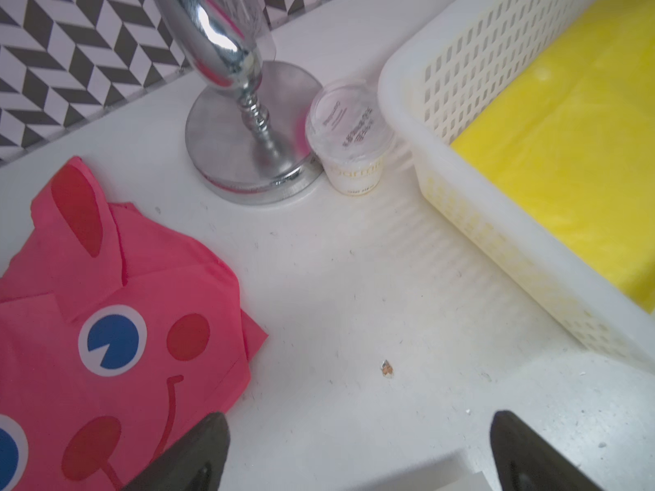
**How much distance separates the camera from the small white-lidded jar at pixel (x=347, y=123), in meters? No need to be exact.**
0.21 meters

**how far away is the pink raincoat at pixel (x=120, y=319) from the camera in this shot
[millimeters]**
233 millimeters

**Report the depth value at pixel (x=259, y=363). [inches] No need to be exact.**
9 inches

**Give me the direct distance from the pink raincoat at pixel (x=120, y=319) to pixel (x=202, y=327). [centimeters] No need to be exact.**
7 centimeters

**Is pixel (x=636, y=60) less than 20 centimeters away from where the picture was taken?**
No

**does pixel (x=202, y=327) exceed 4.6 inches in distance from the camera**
Yes

